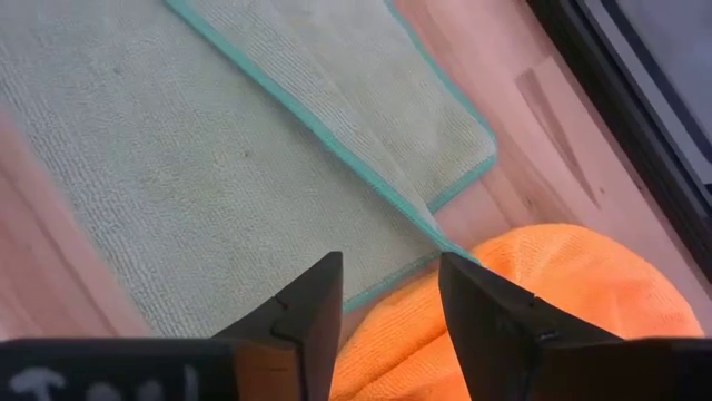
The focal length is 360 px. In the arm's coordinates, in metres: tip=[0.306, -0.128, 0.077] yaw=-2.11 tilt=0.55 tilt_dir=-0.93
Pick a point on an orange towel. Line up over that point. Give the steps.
Orange towel: pixel (562, 261)
Going straight down, the gripper lands at: (338, 261)
Offset right in the picture ≈ 0.129 m
Offset up in the picture ≈ -0.001 m
Picture right, in the arm's axes = (cos(yaw), sin(yaw)) = (cos(-2.11), sin(-2.11)) = (-0.513, -0.858)
Picture up, in the arm's axes = (-sin(yaw), cos(yaw)) = (0.858, -0.513)
Move = offset right × picture right + offset up × picture up = 0.129 × (-0.513, -0.858) + (-0.001) × (0.858, -0.513) = (-0.067, -0.110) m
Target = tip + move = (0.306, -0.128) + (-0.067, -0.110) = (0.239, -0.238) m
Distance to move = √((-0.067)² + (-0.110)²) = 0.129 m
Lined up before the move (within 0.02 m)? 0.129 ≥ 0.02, so no
